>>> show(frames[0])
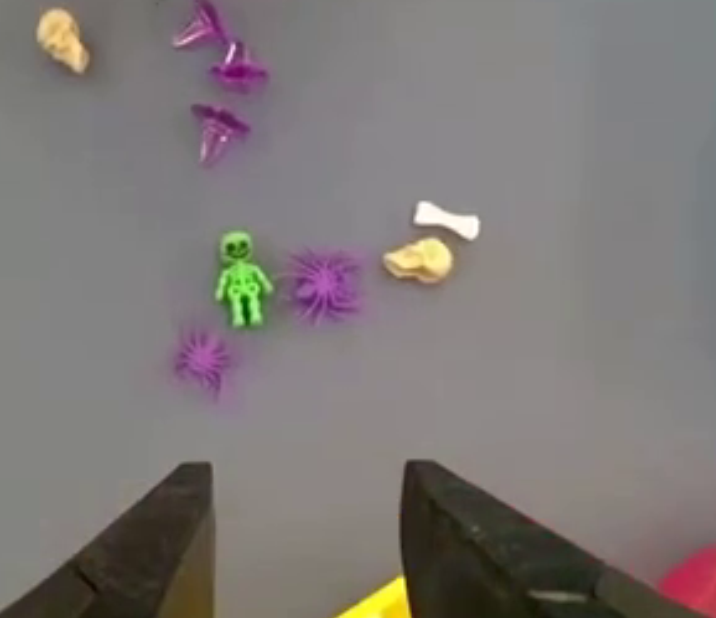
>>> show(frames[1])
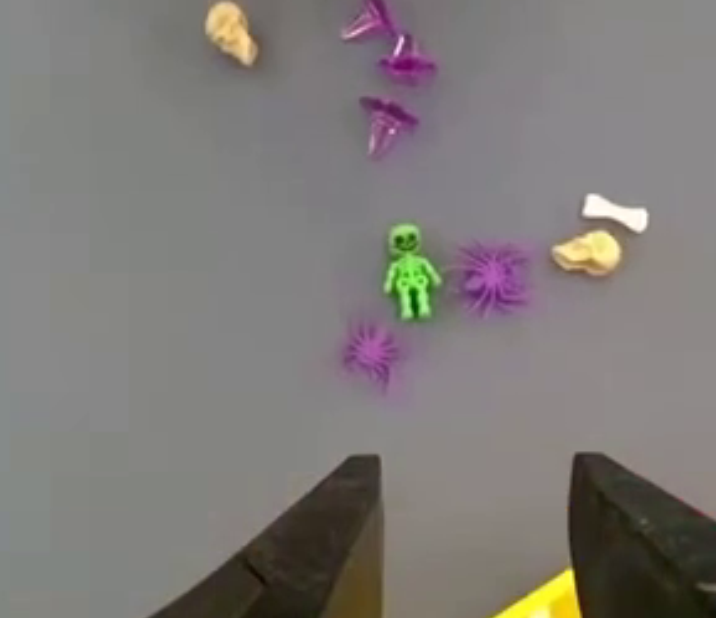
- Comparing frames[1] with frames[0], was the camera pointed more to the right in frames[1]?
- no
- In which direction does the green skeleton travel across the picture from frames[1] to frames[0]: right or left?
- left
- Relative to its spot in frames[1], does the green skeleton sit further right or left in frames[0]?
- left
